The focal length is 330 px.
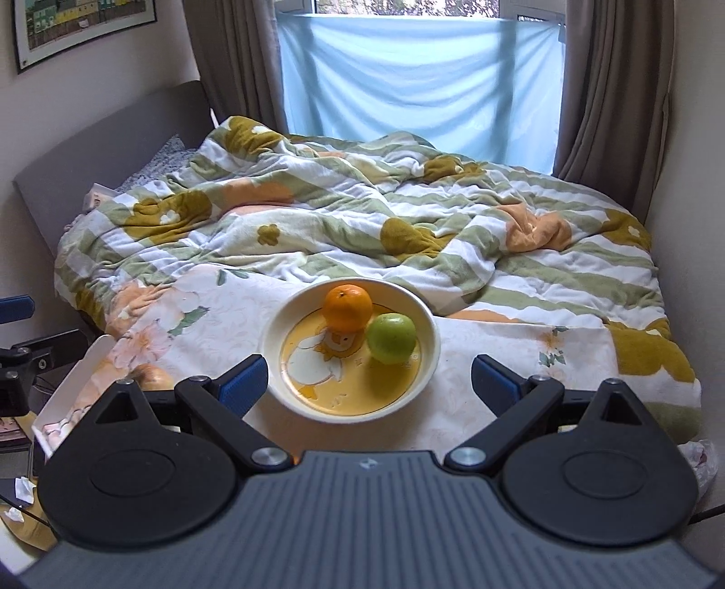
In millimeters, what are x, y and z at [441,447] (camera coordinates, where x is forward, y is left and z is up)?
(287, -70, -161)

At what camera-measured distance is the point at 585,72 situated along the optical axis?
33.20 inches

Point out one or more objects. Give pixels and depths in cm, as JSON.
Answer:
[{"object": "rumpled striped floral duvet", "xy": [363, 218], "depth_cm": 84.3}, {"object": "yellowish apple", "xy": [154, 376], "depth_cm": 29.3}, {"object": "grey headboard", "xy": [113, 150], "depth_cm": 102.0}, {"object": "cream bowl", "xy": [431, 358], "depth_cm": 32.9}, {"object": "green apple", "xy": [391, 339], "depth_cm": 33.4}]

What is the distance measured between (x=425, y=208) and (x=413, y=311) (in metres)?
0.610

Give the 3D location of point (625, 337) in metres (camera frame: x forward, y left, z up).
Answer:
(0.466, -0.460, -0.106)

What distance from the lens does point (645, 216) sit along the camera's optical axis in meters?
0.958

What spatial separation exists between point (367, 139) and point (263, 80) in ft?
1.880

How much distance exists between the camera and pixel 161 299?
45.8cm

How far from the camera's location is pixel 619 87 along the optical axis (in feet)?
2.623

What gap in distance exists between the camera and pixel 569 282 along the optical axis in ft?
2.264

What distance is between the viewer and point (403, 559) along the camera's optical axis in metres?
0.034

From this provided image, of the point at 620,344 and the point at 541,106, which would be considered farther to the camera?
the point at 541,106

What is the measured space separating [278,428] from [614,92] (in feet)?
4.448

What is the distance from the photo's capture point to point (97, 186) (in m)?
0.903

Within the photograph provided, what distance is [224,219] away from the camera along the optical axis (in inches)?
35.98

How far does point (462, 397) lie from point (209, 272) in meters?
0.415

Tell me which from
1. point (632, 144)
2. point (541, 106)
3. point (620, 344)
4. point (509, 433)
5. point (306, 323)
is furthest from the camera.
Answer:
point (541, 106)

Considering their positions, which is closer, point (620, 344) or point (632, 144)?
point (620, 344)
